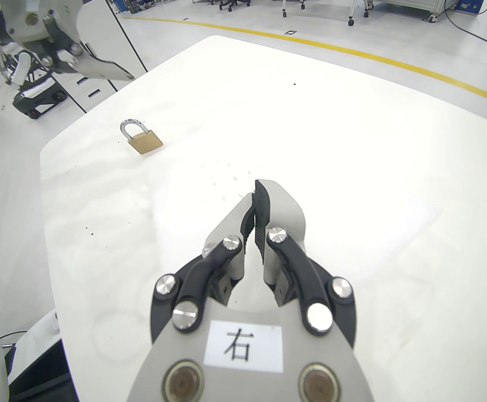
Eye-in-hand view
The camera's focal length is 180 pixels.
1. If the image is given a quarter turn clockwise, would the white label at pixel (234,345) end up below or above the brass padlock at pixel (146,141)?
below
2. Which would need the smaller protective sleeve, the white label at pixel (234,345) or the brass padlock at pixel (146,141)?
the white label
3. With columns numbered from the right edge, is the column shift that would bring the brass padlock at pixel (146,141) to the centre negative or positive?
negative
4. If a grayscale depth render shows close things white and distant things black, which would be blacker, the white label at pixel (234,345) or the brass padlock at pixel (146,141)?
the brass padlock
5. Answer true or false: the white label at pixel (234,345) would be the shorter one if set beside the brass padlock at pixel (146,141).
true
